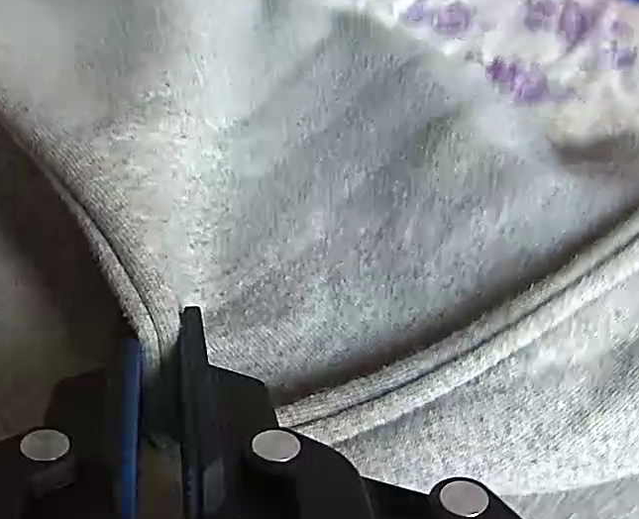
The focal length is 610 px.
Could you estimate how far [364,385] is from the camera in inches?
5.34

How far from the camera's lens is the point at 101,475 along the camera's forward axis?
0.07 metres

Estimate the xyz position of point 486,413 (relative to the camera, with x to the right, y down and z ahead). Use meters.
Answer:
(0.041, 0.037, 0.140)

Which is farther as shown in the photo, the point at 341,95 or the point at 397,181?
the point at 341,95

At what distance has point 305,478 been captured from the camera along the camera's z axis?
76 mm

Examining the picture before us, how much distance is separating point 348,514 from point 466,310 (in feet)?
0.30

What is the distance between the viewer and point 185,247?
150mm

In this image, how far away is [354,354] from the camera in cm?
14.6

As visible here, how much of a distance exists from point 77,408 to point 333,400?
0.06 m

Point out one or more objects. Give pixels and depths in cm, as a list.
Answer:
- pants [353, 173]: 17.7 cm

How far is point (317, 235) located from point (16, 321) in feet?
0.29

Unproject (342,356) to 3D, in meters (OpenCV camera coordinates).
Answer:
(0.006, 0.023, 0.145)

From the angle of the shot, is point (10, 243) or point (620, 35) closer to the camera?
point (10, 243)

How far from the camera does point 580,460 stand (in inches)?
5.60

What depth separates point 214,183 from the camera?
6.60 inches

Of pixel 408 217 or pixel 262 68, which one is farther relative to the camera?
pixel 262 68

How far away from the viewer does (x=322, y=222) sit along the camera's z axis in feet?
0.55
